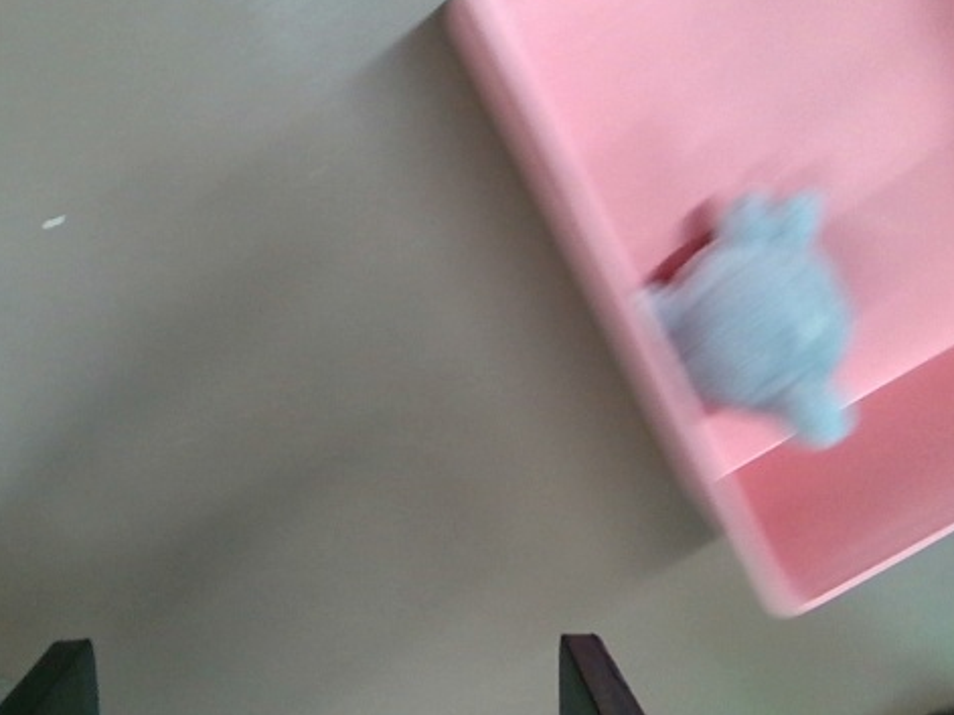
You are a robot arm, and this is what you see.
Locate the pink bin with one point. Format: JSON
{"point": [780, 55]}

